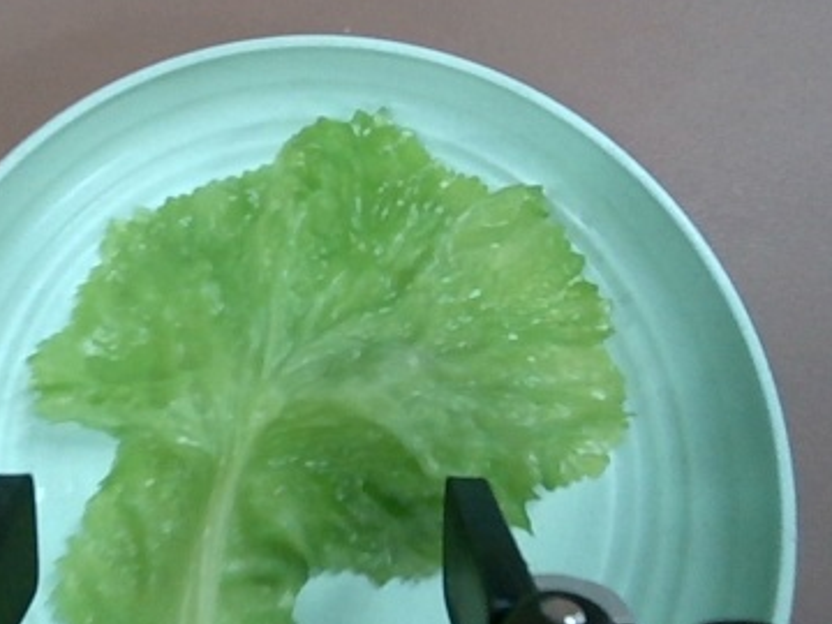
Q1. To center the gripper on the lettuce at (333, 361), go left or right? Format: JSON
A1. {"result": "right"}

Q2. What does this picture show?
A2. It shows a green lettuce leaf on a light green plate, with parts of a dark gripper at the bottom.

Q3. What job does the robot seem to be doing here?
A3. Handling a lettuce leaf on a plate

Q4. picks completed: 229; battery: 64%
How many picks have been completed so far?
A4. 229 picks have been completed.

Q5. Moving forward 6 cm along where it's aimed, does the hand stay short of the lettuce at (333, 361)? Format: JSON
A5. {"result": false}

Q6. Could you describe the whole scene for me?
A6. A frilly green lettuce leaf lies on a round, pale green plate, which rests on a plain brownish surface. Dark gripper parts poke into view along the bottom edge.

